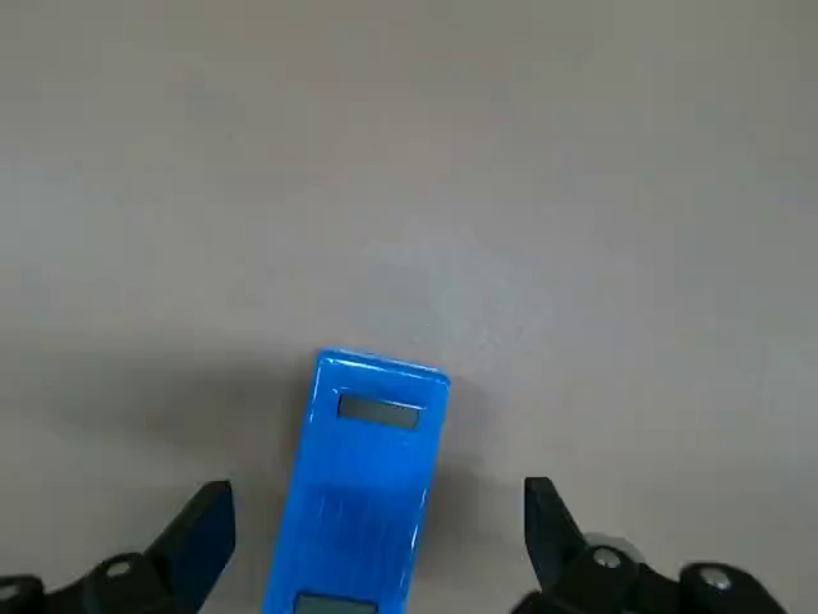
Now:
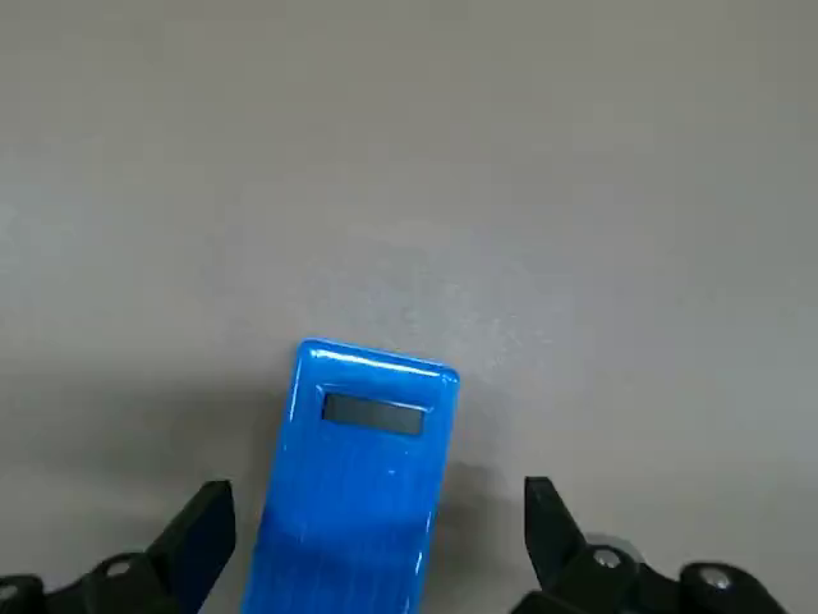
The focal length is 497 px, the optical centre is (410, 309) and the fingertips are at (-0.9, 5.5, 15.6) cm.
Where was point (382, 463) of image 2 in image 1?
[384, 453]
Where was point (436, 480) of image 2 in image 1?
[429, 466]
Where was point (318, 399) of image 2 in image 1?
[334, 400]
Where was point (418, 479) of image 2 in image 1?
[413, 465]
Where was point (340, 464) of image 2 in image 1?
[350, 453]
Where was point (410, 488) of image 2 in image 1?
[406, 473]
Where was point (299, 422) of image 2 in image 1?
[318, 419]
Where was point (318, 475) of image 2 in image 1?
[333, 461]
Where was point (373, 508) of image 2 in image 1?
[376, 489]
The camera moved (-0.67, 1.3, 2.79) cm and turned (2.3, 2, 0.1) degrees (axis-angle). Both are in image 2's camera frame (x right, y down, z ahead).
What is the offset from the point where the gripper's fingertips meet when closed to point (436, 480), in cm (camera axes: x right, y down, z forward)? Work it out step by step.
Same point in image 1: (429, 466)
Lens distortion: small
Without the rotation = (429, 466) rotated by (-2.3, -2, -0.1) degrees = (412, 488)
Parallax in x = 412 - 436 = -24 px
Pixels from centre = 412 - 410 = 2 px
Depth = (focal length * move right - pixels from centre * move ahead) / parallax = (497 * (-0.67) - 2 * 2.79) / (-24) = (-332.99 - 5.58) / (-24) = -338.57 / (-24) = 14.1 cm
Right of the camera = (x - centre x) * depth / focal length = (436 - 410) * 14.1 / 497 = 0.7 cm
Down from the camera = (y - centre y) * depth / focal length = (480 - 309) * 14.1 / 497 = 4.9 cm
Offset = (right, down, depth) - fingertips = (0.7, 4.9, 14.1) - (-0.9, 5.5, 15.6) = (1.6, -0.6, -1.5) cm
Between the fingers? yes
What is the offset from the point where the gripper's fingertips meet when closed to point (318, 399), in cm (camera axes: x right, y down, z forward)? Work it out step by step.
Same point in image 1: (334, 400)
Lens distortion: small
Without the rotation = (334, 400) rotated by (-2.3, -2, -0.1) degrees = (316, 422)
Parallax in y = 422 - 399 = 23 px
Pixels from centre = 422 - 309 = 113 px
Depth = (focal length * move down - pixels from centre * move ahead) / parallax = (497 * 1.3 - 113 * 2.79) / 23 = (646.1 - 315.27) / 23 = 330.83 / 23 = 14.4 cm
Right of the camera = (x - centre x) * depth / focal length = (318 - 410) * 14.4 / 497 = -2.7 cm
Down from the camera = (y - centre y) * depth / focal length = (399 - 309) * 14.4 / 497 = 2.6 cm
Offset = (right, down, depth) - fingertips = (-2.7, 2.6, 14.4) - (-0.9, 5.5, 15.6) = (-1.8, -2.9, -1.2) cm
Between the fingers? no
